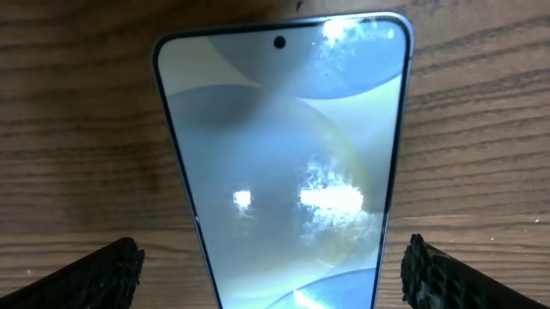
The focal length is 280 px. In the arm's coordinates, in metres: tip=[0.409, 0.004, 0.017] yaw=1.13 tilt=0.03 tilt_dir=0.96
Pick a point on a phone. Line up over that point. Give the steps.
Phone: pixel (284, 154)
Spot straight below the gripper: (272, 225)
Offset right in the image: about 0.004 m
Offset up in the image: about 0.031 m
Image right, in the arm's axes = (cos(yaw), sin(yaw)) = (cos(1.13), sin(1.13)) = (0.427, 0.904)
Image up, in the arm's axes = (-sin(yaw), cos(yaw)) = (-0.904, 0.427)
Move = offset right * image right + offset up * image up = 0.004 * (0.427, 0.904) + 0.031 * (-0.904, 0.427) = (-0.026, 0.017) m
New position = tip + move = (0.409, 0.004) + (-0.026, 0.017) = (0.383, 0.021) m
Length of the move = sqrt((-0.026)^2 + 0.017^2) = 0.031 m
Already lined up (within 0.02 m)? 0.031 >= 0.02, so no
